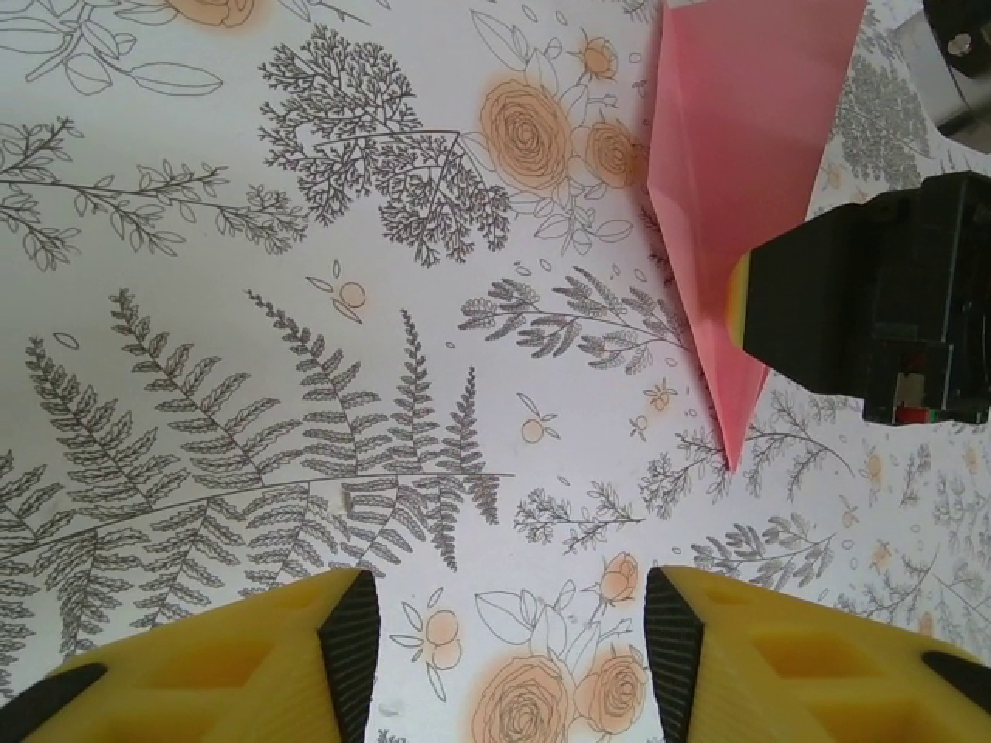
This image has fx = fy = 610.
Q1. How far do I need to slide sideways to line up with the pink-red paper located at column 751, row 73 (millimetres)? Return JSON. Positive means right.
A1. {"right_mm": 100}

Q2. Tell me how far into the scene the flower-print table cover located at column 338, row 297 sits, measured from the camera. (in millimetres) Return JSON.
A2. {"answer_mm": 169}

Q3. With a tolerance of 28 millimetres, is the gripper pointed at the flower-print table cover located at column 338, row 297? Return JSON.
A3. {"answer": false}

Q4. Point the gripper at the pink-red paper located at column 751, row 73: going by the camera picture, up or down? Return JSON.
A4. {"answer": "up"}

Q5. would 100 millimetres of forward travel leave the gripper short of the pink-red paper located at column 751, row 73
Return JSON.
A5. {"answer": true}

